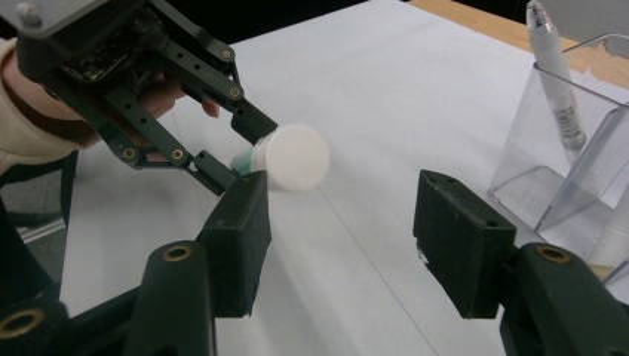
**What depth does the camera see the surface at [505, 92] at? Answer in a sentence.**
The camera is 12.6 inches from the surface at [505, 92].

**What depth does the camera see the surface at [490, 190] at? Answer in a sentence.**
The camera is 9.3 inches from the surface at [490, 190].

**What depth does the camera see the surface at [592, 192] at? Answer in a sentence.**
The camera is 6.4 inches from the surface at [592, 192].

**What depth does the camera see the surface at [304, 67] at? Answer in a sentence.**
The camera is 16.1 inches from the surface at [304, 67].

